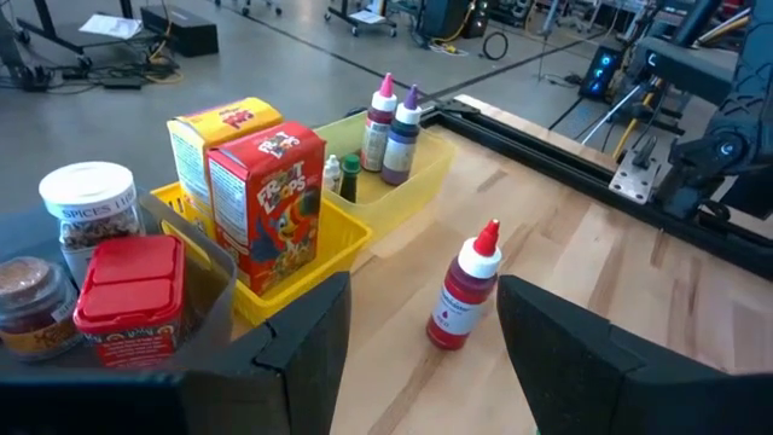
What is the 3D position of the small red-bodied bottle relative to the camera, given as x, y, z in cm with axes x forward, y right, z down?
(27.0, 5.0, 4.6)

